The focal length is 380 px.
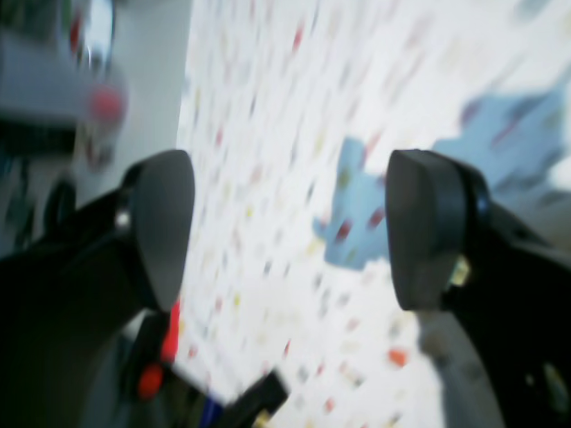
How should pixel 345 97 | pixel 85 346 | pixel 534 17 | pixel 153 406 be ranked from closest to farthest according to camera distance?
pixel 85 346 → pixel 534 17 → pixel 345 97 → pixel 153 406

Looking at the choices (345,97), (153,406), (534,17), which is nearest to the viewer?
(534,17)

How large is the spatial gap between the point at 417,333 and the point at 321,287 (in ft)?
0.241

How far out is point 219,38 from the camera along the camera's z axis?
36.9 centimetres

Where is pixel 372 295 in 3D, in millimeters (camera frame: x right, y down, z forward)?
(55, 51, 236)

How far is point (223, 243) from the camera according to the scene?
350mm

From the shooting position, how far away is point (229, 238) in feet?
1.128

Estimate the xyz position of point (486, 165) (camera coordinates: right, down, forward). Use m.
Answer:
(0.104, -0.025, 0.191)

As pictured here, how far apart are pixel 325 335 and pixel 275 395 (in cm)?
6.2

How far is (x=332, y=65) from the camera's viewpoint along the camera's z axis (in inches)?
10.47

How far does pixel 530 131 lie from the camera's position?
0.176 meters

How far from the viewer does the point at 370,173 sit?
0.788ft

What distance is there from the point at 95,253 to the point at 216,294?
0.289 metres

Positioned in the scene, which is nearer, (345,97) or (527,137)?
(527,137)

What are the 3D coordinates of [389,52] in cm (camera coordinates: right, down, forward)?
(6.6, -10.3, 23.2)

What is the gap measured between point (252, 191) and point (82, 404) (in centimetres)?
25.7

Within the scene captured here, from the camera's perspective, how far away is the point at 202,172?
15.03 inches

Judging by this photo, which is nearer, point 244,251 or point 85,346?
point 85,346

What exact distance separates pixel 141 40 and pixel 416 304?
52.4 centimetres

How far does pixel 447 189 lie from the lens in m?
0.076

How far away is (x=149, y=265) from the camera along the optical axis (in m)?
0.085

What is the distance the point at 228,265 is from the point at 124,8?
437mm

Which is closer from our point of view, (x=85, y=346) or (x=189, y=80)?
(x=85, y=346)
